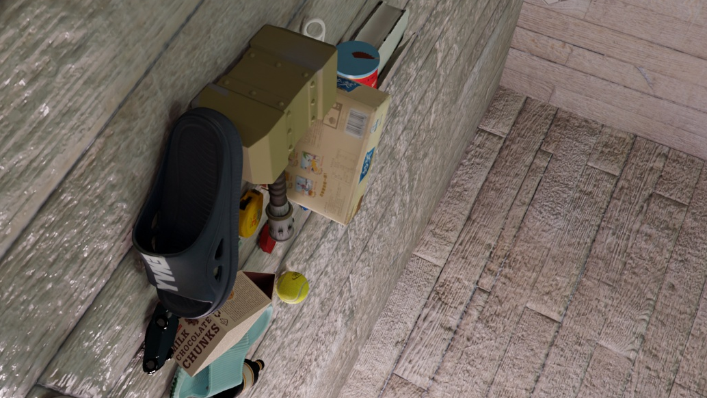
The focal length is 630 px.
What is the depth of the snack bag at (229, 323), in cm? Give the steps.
Edge pixels: (173, 359), (275, 276)
Physical size ≈ 19.8 cm
Size in the image = sqrt((275 - 173)^2 + (359 - 276)^2) = 132 px
Depth = focal length * physical size / size in the image = 630 * 19.8 / 132 = 94.5 cm
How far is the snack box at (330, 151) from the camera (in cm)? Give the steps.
Edge pixels: (357, 83), (313, 212)
Physical size ≈ 19.6 cm
Size in the image = sqrt((357 - 313)^2 + (212 - 83)^2) = 136 px
Depth = focal length * physical size / size in the image = 630 * 19.6 / 136 = 90.8 cm
